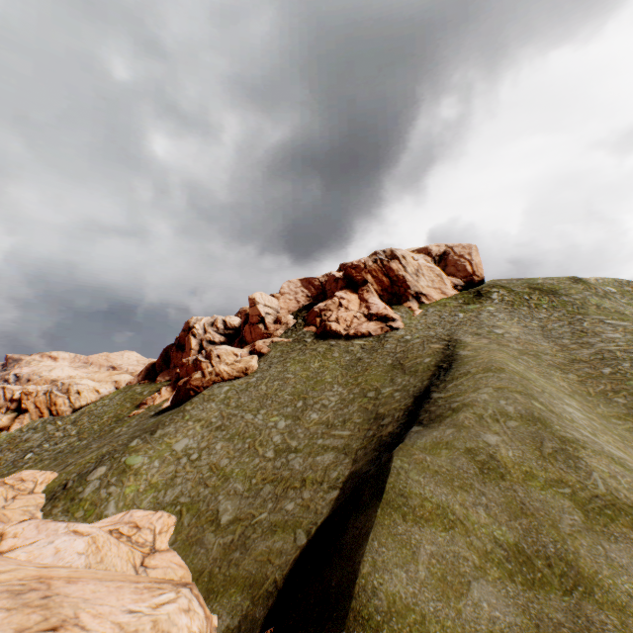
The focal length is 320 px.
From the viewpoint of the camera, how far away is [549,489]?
11594 millimetres

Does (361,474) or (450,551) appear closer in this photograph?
(450,551)

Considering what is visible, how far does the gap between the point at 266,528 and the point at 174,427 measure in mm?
16613

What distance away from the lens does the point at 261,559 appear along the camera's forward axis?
15.4 metres

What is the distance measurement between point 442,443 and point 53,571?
595 inches

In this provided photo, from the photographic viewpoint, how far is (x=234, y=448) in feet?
87.1

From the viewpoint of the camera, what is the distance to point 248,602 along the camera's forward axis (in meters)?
13.3

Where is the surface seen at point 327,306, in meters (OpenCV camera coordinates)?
(1.82, -1.66, 50.53)

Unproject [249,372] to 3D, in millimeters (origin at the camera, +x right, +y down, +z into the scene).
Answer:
(-8477, 7096, 40188)

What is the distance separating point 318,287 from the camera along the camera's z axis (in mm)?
60312

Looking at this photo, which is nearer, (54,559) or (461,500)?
(461,500)

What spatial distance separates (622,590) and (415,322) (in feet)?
124

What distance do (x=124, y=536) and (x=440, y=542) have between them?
17.3 metres

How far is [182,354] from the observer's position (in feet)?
194

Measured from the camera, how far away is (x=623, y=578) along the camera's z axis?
8766mm

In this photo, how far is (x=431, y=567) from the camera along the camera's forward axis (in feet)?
30.8

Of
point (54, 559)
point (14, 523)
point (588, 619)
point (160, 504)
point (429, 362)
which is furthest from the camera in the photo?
point (429, 362)

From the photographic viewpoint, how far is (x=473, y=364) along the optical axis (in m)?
23.8

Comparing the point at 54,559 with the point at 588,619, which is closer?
the point at 588,619

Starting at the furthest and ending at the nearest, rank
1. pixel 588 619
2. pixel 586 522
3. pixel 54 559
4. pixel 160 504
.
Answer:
1. pixel 160 504
2. pixel 54 559
3. pixel 586 522
4. pixel 588 619

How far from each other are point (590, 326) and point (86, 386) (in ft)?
254

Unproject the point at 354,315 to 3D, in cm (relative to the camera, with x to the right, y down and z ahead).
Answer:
(574, -22, 4775)

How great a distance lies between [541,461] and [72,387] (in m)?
69.1
